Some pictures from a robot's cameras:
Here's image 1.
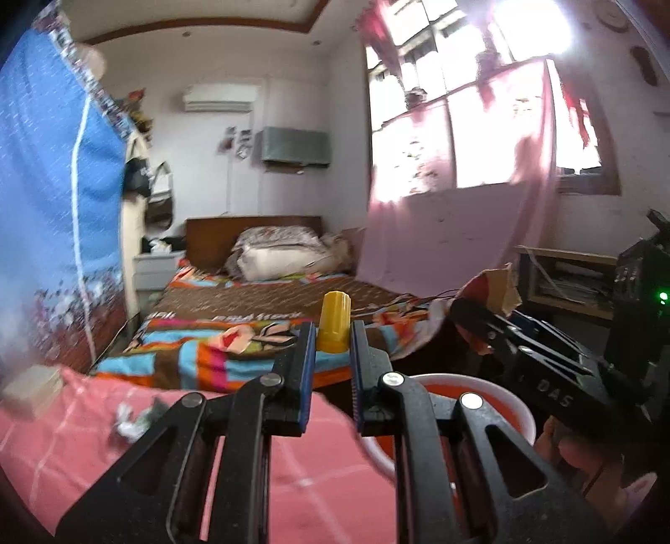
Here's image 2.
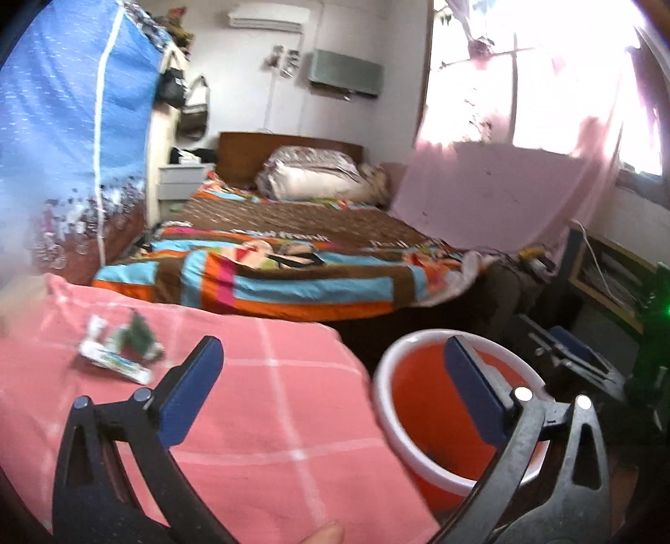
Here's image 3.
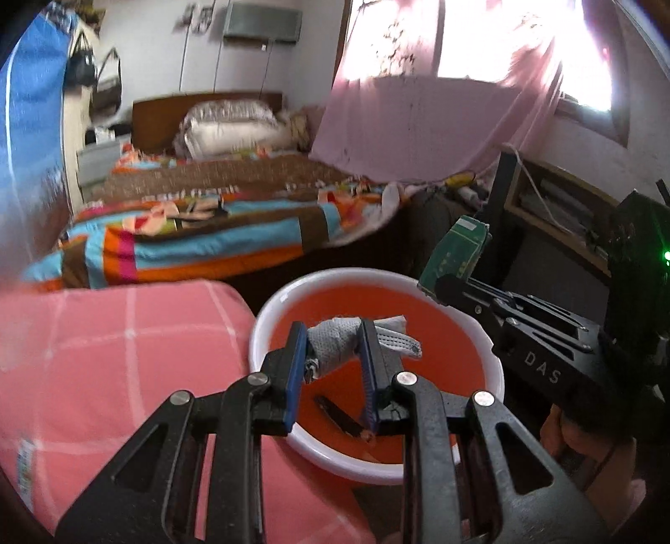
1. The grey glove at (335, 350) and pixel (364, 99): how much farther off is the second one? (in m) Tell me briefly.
1.13 m farther.
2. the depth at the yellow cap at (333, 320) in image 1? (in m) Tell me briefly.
Estimated at 0.12 m.
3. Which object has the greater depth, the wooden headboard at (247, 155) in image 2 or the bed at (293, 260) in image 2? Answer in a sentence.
The farther one is the wooden headboard.
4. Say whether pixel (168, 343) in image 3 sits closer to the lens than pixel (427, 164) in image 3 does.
yes
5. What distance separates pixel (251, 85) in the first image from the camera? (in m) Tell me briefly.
Approximately 2.14 m.
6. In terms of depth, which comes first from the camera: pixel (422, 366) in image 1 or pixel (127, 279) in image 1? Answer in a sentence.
I'd say pixel (422, 366) in image 1.
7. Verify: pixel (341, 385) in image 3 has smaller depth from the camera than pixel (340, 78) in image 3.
yes
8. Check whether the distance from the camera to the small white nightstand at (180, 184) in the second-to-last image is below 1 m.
no
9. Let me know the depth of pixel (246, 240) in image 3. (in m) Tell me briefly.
Depth: 0.55 m.
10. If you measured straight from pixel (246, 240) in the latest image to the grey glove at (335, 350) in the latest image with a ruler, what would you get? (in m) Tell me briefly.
Roughly 0.48 m.
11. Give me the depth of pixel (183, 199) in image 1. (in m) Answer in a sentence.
It's about 2.19 m away.
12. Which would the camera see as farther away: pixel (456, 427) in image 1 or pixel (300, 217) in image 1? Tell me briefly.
Pixel (300, 217) in image 1.
